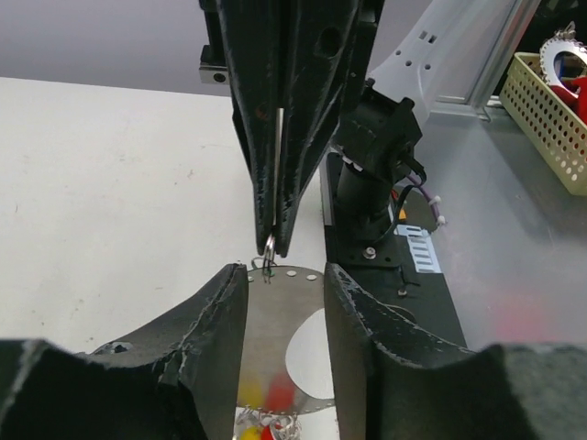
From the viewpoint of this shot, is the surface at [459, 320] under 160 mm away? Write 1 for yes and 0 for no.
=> 0
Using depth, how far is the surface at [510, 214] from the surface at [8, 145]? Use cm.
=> Around 65.1 cm.
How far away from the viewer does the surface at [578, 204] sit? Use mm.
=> Its depth is about 546 mm.
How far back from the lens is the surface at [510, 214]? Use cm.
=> The camera is 51.8 cm from the surface at [510, 214].
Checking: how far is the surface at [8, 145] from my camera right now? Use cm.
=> Maybe 49.9 cm.
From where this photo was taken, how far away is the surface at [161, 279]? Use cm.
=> Maybe 39.5 cm.
